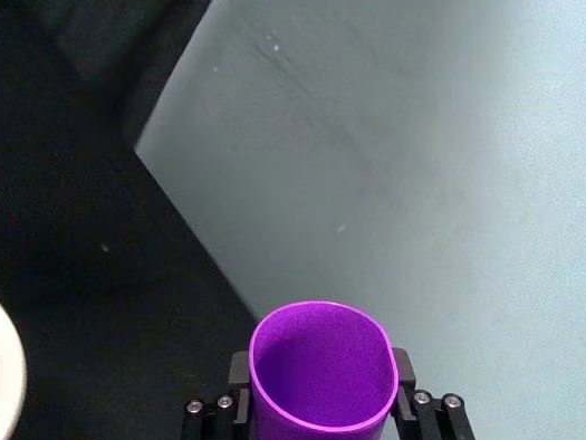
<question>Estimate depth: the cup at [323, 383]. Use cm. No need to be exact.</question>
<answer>~17 centimetres</answer>
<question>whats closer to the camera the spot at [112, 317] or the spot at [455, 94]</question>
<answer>the spot at [112, 317]</answer>
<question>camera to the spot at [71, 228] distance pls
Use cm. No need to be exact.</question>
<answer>~40 centimetres</answer>
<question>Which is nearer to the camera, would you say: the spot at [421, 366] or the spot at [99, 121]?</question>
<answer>the spot at [99, 121]</answer>
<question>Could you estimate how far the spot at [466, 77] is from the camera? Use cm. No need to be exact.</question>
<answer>~65 centimetres</answer>
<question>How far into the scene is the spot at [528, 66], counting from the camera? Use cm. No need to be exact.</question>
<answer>~60 centimetres</answer>
